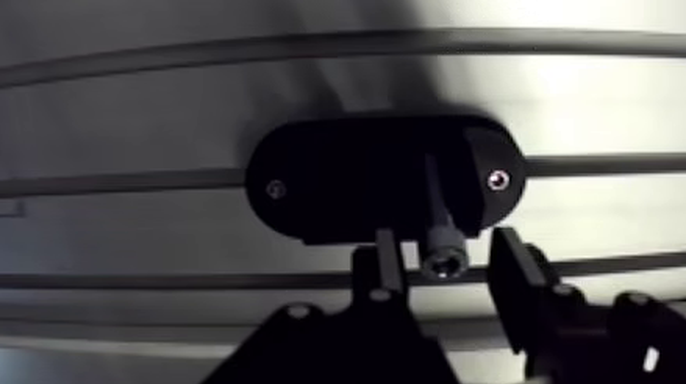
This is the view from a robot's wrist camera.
Looking at this photo, what's the depth of the black oval holder near (338, 183)? -> Maybe 20.8 centimeters.
How far away from the viewer does the bolt near (443, 258) sit? -> The camera is 17.9 centimeters from the bolt near (443, 258).
How much distance separates the camera from the point at (127, 138)? -> Around 22.1 centimeters.
The point at (283, 244) — depth? -> I'd say 24.2 centimeters.
